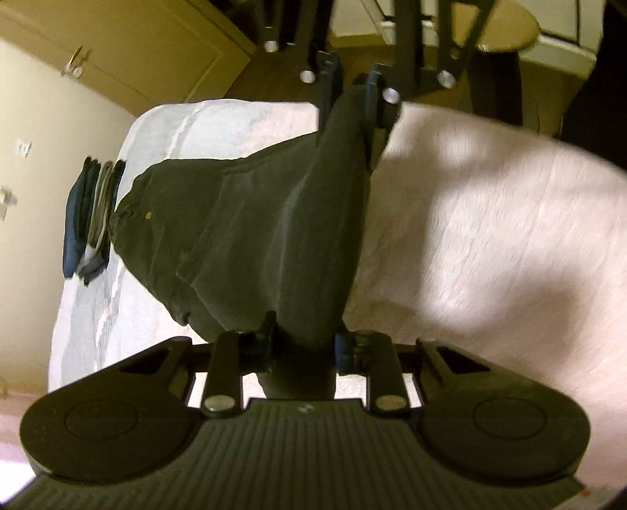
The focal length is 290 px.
Q: Roughly how far is the spot at <250, 51> from the spot at <299, 325> in the actual scene? Answer in cm.
A: approximately 229.2 cm
Q: Can you measure the spot at <451, 46> to the spot at <441, 70>? Answer in cm.
A: approximately 1.5 cm
Q: Under 77 cm from the camera, the spot at <181, 33>?
A: no
Q: Range to the spot at <482, 315>? Answer in cm.
A: approximately 16.3 cm
Q: Which is nearer to the camera, would you say: the spot at <441, 70> or the spot at <269, 108>?
A: the spot at <441, 70>
Q: If I'm looking through this camera, how far away is the spot at <451, 46>? Answer in cm.
A: approximately 9.9 cm
Q: distance from the spot at <482, 315> to the spot at <181, 33>? Answer in cm.
A: approximately 209.8 cm
